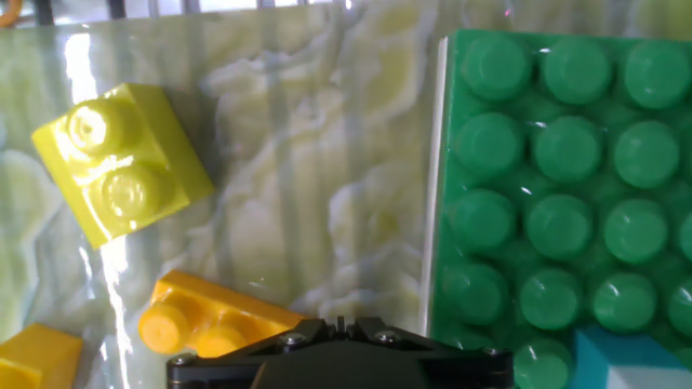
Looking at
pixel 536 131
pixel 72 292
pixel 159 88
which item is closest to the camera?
pixel 536 131

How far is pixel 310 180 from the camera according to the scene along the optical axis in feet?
0.869

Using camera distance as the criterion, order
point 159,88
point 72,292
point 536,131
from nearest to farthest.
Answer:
point 536,131 → point 159,88 → point 72,292

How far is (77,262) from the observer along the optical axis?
27.8 cm

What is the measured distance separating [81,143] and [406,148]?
0.500 ft

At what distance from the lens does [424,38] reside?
249mm

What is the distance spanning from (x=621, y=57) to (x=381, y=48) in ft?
0.359

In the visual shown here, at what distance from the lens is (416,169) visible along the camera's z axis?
0.261 metres

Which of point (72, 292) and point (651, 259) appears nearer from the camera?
point (651, 259)

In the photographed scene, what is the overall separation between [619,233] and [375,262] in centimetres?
12.1

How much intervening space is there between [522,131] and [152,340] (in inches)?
7.87

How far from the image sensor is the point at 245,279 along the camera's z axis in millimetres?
277

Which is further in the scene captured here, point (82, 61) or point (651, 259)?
point (82, 61)

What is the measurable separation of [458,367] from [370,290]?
15.7cm

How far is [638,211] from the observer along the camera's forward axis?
0.199m

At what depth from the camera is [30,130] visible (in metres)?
0.265

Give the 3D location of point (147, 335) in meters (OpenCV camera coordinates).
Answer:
(-0.100, 0.072, 0.243)

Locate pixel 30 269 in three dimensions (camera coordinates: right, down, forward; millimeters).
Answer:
(-182, 45, 280)

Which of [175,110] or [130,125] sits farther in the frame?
[175,110]

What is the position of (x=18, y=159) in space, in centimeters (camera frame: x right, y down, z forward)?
(-18.1, -1.7, 26.8)

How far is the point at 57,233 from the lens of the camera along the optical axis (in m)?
0.276

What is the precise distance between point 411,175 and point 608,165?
95 mm

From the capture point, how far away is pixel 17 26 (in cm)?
25.5
